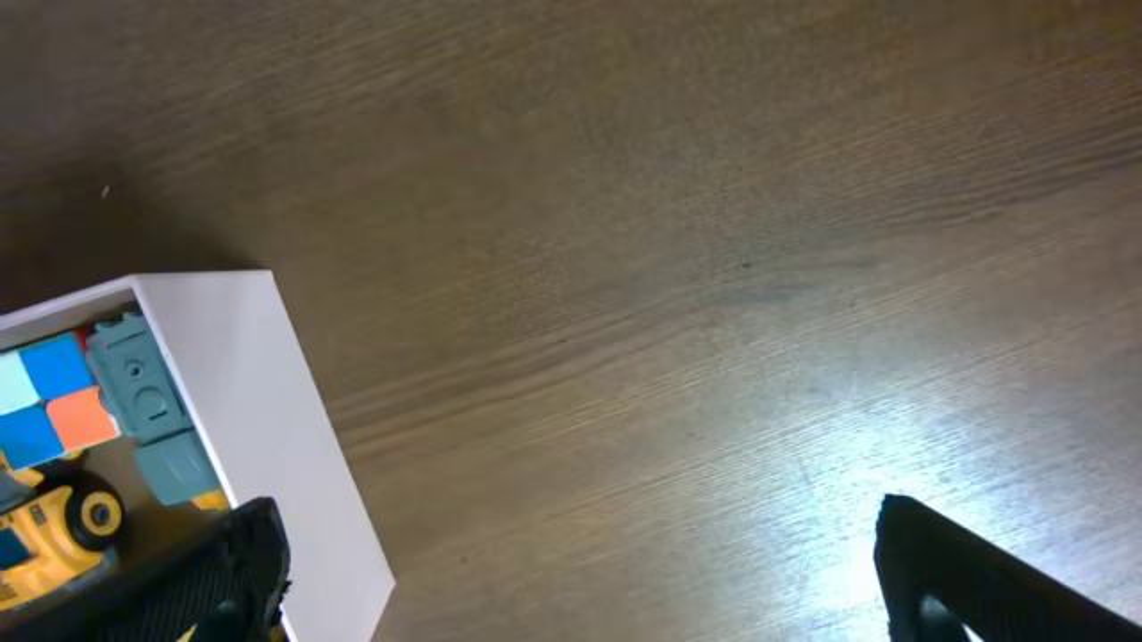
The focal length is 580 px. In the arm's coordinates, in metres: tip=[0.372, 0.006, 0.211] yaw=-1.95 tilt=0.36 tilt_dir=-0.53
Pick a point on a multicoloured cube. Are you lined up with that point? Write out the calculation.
Multicoloured cube: at (57, 419)
Where the gripper would land: (545, 352)
Error right in the picture ≈ -0.216 m
Error up in the picture ≈ -0.023 m
Picture right, in the arm's axes = (cos(yaw), sin(yaw)) = (cos(-1.95), sin(-1.95)) = (-0.370, -0.929)
Picture up, in the arm's axes = (-sin(yaw), cos(yaw)) = (0.929, -0.370)
Move = error right × picture right + error up × picture up = -0.216 × (-0.370, -0.929) + (-0.023) × (0.929, -0.370) = (0.059, 0.209) m
Target = tip + move = (0.372, 0.006) + (0.059, 0.209) = (0.431, 0.215) m
Length of the move = √(0.059² + 0.209²) = 0.217 m
Lined up (within 0.02 m)? 0.217 ≥ 0.02, so no
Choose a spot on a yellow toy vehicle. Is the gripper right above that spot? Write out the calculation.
Yellow toy vehicle: at (61, 526)
Where the gripper would land: (545, 352)
Error right in the picture ≈ -0.231 m
Error up in the picture ≈ -0.079 m
Picture right, in the arm's axes = (cos(yaw), sin(yaw)) = (cos(-1.95), sin(-1.95)) = (-0.370, -0.929)
Picture up, in the arm's axes = (-sin(yaw), cos(yaw)) = (0.929, -0.370)
Move = error right × picture right + error up × picture up = -0.231 × (-0.370, -0.929) + (-0.079) × (0.929, -0.370) = (0.012, 0.244) m
Target = tip + move = (0.372, 0.006) + (0.012, 0.244) = (0.384, 0.250) m
Length of the move = √(0.012² + 0.244²) = 0.244 m
Lined up (within 0.02 m)? 0.244 ≥ 0.02, so no
